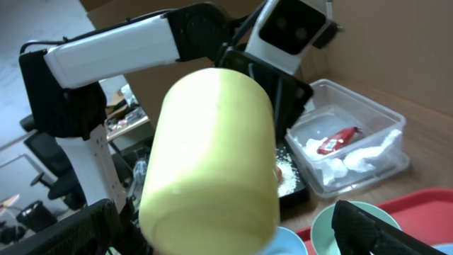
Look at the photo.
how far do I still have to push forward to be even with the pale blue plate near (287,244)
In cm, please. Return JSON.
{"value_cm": 19.0}
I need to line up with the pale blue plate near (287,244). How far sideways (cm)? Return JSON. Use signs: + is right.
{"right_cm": 10.2}
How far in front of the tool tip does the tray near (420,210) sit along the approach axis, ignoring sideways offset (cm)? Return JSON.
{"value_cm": 20.3}
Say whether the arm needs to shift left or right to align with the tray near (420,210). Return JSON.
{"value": "right"}
